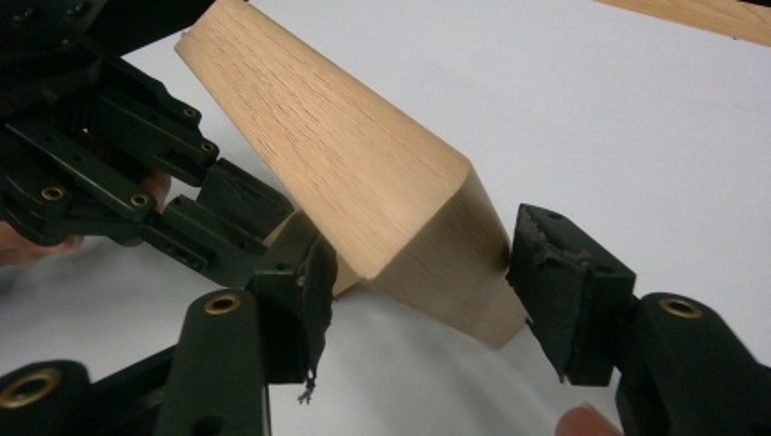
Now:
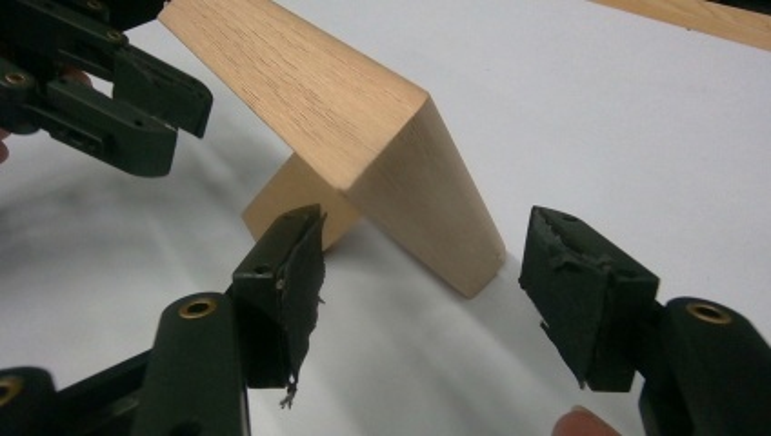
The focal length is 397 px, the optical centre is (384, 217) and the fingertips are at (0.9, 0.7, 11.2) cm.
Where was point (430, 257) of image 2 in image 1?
[457, 322]
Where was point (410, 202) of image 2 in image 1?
[441, 278]
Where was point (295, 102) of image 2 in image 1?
[315, 162]
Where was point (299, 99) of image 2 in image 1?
[319, 158]
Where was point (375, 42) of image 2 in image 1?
[395, 53]
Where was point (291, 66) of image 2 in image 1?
[312, 117]
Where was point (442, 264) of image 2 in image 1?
[471, 324]
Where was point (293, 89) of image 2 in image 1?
[313, 146]
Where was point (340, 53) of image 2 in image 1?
[368, 107]
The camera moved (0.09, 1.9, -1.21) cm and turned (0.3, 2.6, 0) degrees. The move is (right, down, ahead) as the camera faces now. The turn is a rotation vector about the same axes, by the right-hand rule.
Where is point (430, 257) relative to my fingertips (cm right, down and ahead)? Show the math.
Same point in image 1: (457, 322)
Lens distortion: small
With the camera's turn undone = (457, 322) rotated by (-0.3, -2.6, 0) degrees = (439, 323)
Parallax in y = 323 - 257 = 66 px
Pixels from centre = 323 - 217 = 106 px
Depth = (focal length * move down - pixels from centre * move ahead) / parallax = (397 * 1.9 - 106 * (-1.21)) / 66 = (754.3 - (-128.26)) / 66 = 882.56 / 66 = 13.4 cm
Right of the camera = (x - centre x) * depth / focal length = (430 - 384) * 13.4 / 397 = 1.6 cm
Down from the camera = (y - centre y) * depth / focal length = (257 - 217) * 13.4 / 397 = 1.4 cm
Offset = (right, down, depth) - fingertips = (1.6, 1.4, 13.4) - (0.9, 0.7, 11.2) = (0.7, 0.7, 2.2) cm
If I closed now, would that point be between the fingertips? no
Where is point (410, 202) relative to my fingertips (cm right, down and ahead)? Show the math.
Same point in image 1: (441, 278)
Lens distortion: small
With the camera's turn undone = (441, 278) rotated by (-0.3, -2.6, 0) degrees = (423, 280)
Parallax in y = 280 - 202 = 78 px
Pixels from centre = 280 - 217 = 63 px
Depth = (focal length * move down - pixels from centre * move ahead) / parallax = (397 * 1.9 - 63 * (-1.21)) / 78 = (754.3 - (-76.23)) / 78 = 830.53 / 78 = 10.6 cm
Right of the camera = (x - centre x) * depth / focal length = (410 - 384) * 10.6 / 397 = 0.7 cm
Down from the camera = (y - centre y) * depth / focal length = (202 - 217) * 10.6 / 397 = -0.4 cm
Offset = (right, down, depth) - fingertips = (0.7, -0.4, 10.6) - (0.9, 0.7, 11.2) = (-0.2, -1.1, -0.6) cm
If I closed now, would that point be between the fingertips? maybe
